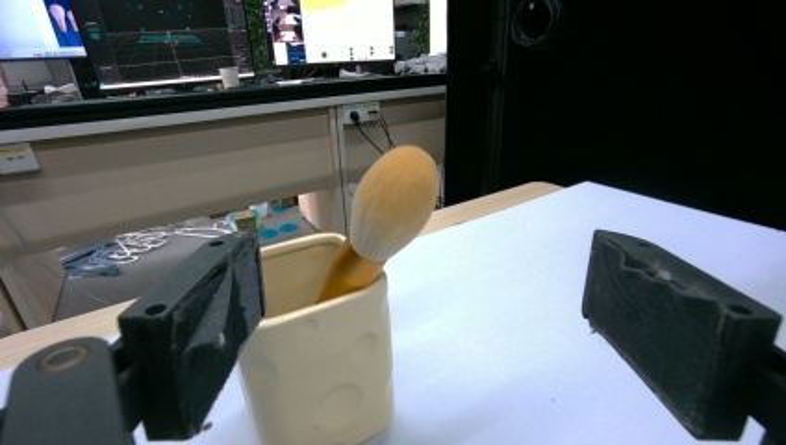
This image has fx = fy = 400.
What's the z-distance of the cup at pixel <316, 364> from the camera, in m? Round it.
0.20m
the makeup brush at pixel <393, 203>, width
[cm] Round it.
3cm
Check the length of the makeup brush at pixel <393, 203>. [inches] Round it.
3in
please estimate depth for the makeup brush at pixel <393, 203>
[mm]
175mm
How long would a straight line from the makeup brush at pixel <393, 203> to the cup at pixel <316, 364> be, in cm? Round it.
9cm
